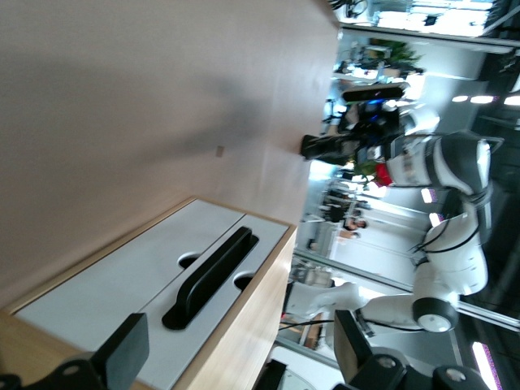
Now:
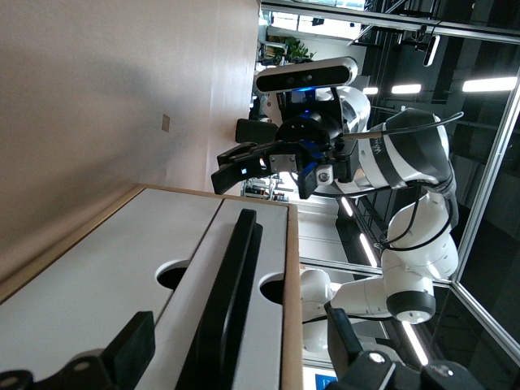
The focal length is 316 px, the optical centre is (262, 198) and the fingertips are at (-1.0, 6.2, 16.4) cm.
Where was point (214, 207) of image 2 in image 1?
[235, 219]
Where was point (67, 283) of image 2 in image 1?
[130, 256]
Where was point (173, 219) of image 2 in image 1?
[204, 225]
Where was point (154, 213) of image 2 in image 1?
[194, 219]
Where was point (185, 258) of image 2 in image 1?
[199, 252]
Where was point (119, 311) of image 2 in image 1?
[152, 275]
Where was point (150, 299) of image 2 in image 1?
[170, 272]
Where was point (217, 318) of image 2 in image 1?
[192, 287]
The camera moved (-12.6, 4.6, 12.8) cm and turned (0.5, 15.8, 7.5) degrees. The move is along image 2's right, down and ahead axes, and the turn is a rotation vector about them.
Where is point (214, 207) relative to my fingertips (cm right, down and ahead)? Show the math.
In image 1: (235, 219)
Lens distortion: small
With the camera's turn undone = (235, 219) rotated by (-0.5, -15.8, -7.5) degrees = (146, 233)
Parallax in x = 146 − 214 = -68 px
Pixels from centre = 146 − 262 = -116 px
Depth = (focal length × move right − pixels from centre × move ahead) / parallax = (316 × (-12.6) − (-116) × 12.8) / (-68) = (-3981.6 − (-1484.8)) / (-68) = -2496.8 / (-68) = 36.7 cm
Right of the camera = (x − centre x) × depth / focal length = (214 − 262) × 36.7 / 316 = -5.6 cm
Down from the camera = (y − centre y) × depth / focal length = (207 − 198) × 36.7 / 316 = 1.0 cm
From the fingertips = (right, down, depth) − fingertips = (-5.6, 1.0, 36.7) − (-1.0, 6.2, 16.4) = (-4.6, -5.2, 20.3) cm
Between the fingers? no
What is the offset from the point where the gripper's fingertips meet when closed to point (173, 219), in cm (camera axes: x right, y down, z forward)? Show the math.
In image 1: (204, 225)
Lens distortion: small
With the camera's turn undone = (204, 225) rotated by (-0.5, -15.8, -7.5) degrees = (112, 245)
Parallax in x = 112 − 173 = -61 px
Pixels from centre = 112 − 262 = -150 px
Depth = (focal length × move right − pixels from centre × move ahead) / parallax = (316 × (-12.6) − (-150) × 12.8) / (-61) = (-3981.6 − (-1920)) / (-61) = -2061.6 / (-61) = 33.8 cm
Right of the camera = (x − centre x) × depth / focal length = (173 − 262) × 33.8 / 316 = -9.5 cm
Down from the camera = (y − centre y) × depth / focal length = (219 − 198) × 33.8 / 316 = 2.2 cm
From the fingertips = (right, down, depth) − fingertips = (-9.5, 2.2, 33.8) − (-1.0, 6.2, 16.4) = (-8.5, -4.0, 17.4) cm
Between the fingers? no
